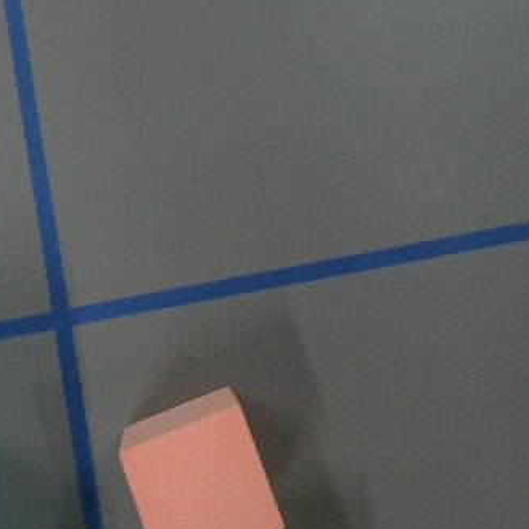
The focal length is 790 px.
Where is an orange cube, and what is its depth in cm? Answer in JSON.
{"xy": [192, 465], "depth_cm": 37.2}
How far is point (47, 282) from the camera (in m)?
0.447
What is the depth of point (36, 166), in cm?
45.8
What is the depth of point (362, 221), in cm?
44.9
